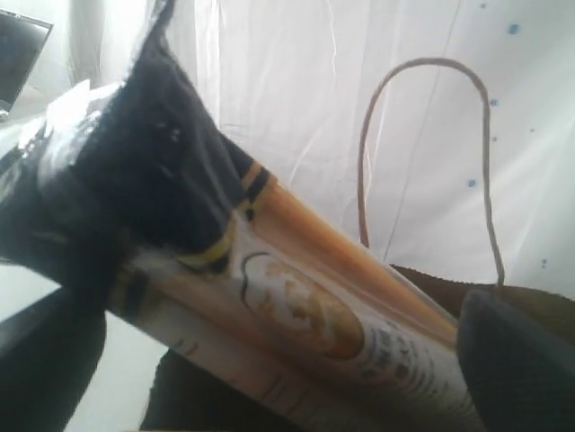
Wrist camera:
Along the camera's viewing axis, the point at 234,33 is 28 inches out.
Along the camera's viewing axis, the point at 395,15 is 21 inches out.
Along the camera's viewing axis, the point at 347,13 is 22 inches out.
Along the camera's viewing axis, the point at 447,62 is 20 inches out.
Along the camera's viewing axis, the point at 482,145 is 21 inches out.
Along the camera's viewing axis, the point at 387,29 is 21 inches out.
